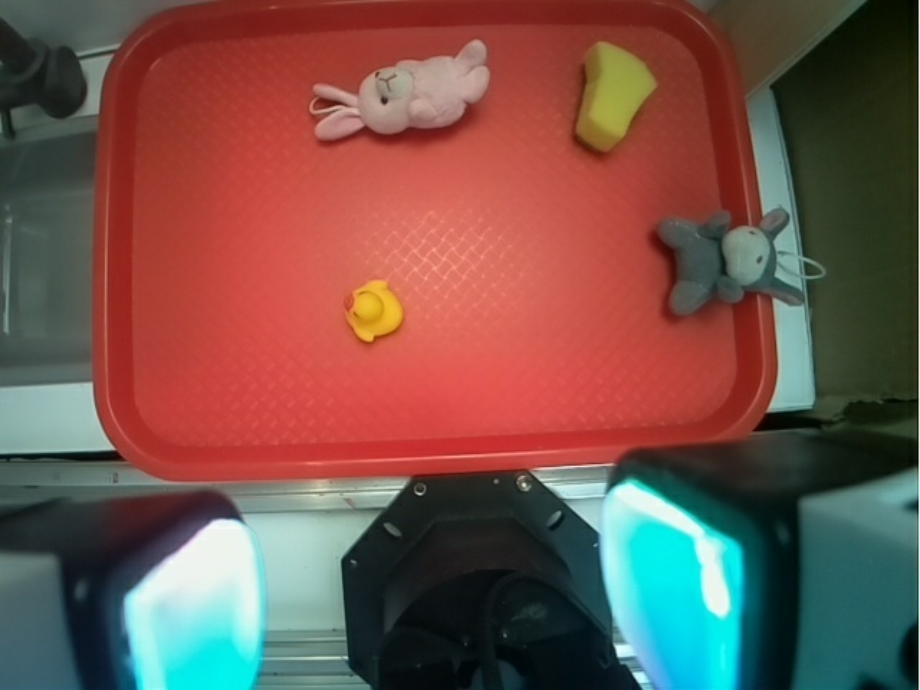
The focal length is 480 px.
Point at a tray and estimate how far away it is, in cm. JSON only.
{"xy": [538, 352], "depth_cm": 28.7}
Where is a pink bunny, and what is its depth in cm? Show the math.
Position in the image: (423, 94)
Edges: (318, 122), (488, 75)
Size in pixels = sqrt((488 - 318)^2 + (122 - 75)^2) = 176 px
Physical size: about 10.4 cm
Depth = focal length * physical size / size in pixels = 480 * 10.4 / 176 = 28.4 cm
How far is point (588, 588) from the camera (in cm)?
25.3
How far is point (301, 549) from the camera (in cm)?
27.7
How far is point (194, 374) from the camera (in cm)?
28.1
